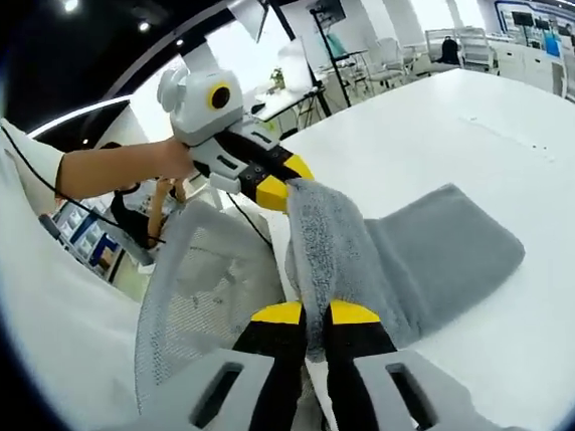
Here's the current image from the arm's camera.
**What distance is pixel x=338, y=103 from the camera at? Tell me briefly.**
2112 mm.

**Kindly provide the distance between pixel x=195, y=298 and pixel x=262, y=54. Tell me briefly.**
The distance is about 4842 mm.

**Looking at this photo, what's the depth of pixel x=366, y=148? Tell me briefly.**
Approximately 492 mm.

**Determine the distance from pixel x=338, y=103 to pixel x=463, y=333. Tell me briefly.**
Roughly 2436 mm.

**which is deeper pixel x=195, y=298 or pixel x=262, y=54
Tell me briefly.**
My answer is pixel x=262, y=54.

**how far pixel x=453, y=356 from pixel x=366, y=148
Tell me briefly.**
~484 mm

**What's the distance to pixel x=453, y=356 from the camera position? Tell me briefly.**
I'd estimate 135 mm.

